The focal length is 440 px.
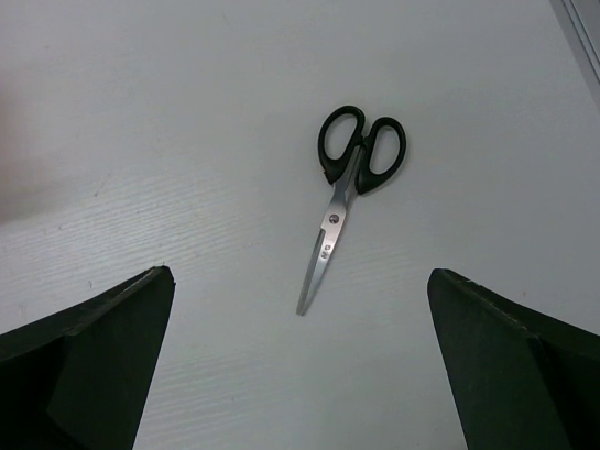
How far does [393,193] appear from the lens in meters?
0.317

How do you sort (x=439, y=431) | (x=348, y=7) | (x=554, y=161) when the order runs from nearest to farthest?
(x=439, y=431) → (x=554, y=161) → (x=348, y=7)

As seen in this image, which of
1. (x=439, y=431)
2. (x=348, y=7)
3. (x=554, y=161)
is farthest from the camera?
(x=348, y=7)

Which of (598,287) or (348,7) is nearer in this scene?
(598,287)

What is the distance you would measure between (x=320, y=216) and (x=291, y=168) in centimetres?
4.3

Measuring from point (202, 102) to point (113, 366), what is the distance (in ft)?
0.883

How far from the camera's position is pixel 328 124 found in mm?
325

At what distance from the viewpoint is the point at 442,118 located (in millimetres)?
328

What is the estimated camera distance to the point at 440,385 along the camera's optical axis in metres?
0.288

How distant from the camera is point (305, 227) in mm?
314

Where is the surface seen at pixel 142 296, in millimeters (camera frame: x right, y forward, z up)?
(-45, 124, -20)

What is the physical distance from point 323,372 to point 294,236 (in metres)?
0.095

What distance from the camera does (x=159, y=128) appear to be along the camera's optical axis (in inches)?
13.23

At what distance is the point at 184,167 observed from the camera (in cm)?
32.8

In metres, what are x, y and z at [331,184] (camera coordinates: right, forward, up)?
(0.023, 0.318, 0.030)

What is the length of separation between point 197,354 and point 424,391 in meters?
0.154

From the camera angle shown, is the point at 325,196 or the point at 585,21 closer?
the point at 325,196

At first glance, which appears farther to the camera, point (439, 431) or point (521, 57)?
point (521, 57)

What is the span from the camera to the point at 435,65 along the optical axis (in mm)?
338

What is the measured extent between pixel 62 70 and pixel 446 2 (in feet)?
1.052

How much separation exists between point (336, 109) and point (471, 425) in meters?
0.262

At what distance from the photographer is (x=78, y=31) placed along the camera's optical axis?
359 millimetres

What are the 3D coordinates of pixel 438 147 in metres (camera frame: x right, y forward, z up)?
(0.104, 0.323, 0.058)
